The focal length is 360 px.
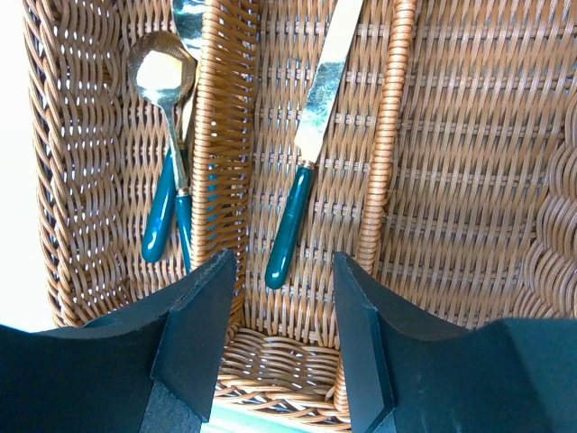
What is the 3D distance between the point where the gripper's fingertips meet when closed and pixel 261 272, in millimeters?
93

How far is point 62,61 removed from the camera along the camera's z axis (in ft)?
0.626

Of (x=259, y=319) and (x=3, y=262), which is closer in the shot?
(x=259, y=319)

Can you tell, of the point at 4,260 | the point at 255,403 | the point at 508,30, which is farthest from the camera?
the point at 4,260

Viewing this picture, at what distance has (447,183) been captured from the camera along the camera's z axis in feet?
0.659

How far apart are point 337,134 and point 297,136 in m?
0.024

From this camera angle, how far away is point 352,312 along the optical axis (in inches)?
3.77

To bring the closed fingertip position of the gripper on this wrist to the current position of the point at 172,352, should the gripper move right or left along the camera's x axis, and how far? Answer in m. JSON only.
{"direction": "left", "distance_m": 0.021}

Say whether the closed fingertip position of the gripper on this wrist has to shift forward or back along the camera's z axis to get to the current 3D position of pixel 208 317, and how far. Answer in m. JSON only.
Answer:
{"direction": "back", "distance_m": 0.044}

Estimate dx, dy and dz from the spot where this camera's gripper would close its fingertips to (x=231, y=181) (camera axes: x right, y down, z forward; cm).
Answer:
(-3.2, -3.8, 5.7)

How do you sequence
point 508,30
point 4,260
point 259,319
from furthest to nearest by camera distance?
point 4,260 > point 259,319 > point 508,30

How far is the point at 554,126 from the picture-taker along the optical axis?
180 millimetres

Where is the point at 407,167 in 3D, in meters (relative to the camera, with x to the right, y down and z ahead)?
(0.064, -0.027, 0.204)

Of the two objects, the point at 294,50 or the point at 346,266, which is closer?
the point at 346,266

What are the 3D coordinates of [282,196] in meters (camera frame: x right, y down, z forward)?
(-0.009, -0.011, 0.224)

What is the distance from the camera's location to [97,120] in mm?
219

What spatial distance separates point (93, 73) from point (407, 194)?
0.656 ft

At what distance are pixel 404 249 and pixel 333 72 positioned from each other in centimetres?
11.1

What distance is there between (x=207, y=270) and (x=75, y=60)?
0.164 m

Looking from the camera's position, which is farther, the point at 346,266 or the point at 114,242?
the point at 114,242

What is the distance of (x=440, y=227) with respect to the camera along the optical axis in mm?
203

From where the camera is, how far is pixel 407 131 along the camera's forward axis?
19.8cm

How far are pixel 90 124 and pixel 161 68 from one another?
2.17 inches

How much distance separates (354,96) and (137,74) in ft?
0.442

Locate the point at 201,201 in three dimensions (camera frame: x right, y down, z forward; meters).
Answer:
(-0.048, -0.006, 0.180)

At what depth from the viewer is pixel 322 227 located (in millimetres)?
224

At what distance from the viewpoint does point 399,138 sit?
0.656 feet
